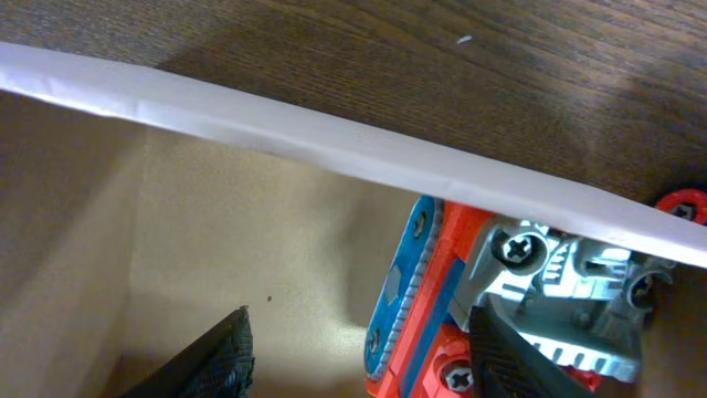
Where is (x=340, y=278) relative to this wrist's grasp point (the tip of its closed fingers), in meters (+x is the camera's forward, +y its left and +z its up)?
(0.066, 0.004, -0.001)

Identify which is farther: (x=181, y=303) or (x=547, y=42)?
(x=181, y=303)

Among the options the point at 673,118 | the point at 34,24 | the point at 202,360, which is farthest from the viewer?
the point at 673,118

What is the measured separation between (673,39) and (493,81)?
0.241ft

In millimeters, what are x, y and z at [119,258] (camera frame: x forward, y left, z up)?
(154, 100, -26)

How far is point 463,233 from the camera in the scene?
4.34 inches

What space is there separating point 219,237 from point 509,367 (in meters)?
0.122

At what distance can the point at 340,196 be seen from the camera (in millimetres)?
151

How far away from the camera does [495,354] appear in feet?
0.254

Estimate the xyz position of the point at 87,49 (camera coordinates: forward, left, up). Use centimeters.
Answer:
(13.2, 9.8, 5.5)

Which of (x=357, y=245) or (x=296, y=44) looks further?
(x=357, y=245)

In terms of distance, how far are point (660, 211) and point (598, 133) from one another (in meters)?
0.038

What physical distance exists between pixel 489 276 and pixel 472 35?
0.301 ft

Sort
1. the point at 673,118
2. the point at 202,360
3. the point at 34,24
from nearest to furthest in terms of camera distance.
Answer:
the point at 202,360, the point at 34,24, the point at 673,118

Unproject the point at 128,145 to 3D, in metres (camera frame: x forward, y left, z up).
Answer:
(0.142, 0.088, 0.021)

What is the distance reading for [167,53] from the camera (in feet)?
0.440

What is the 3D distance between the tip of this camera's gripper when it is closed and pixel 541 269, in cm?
6.0

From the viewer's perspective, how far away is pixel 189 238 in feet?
0.503

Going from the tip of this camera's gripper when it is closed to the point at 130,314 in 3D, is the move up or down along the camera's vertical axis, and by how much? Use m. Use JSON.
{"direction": "down", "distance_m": 0.018}

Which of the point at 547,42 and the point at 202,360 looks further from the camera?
the point at 547,42

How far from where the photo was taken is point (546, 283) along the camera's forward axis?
0.361 ft

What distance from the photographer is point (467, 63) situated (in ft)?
0.460

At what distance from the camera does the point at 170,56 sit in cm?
13.4

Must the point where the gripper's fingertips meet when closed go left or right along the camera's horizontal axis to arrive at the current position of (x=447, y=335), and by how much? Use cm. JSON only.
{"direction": "right", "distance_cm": 3.1}

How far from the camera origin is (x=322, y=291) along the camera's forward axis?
16.2cm

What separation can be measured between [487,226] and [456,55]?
0.240ft

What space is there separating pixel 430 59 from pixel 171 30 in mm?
98
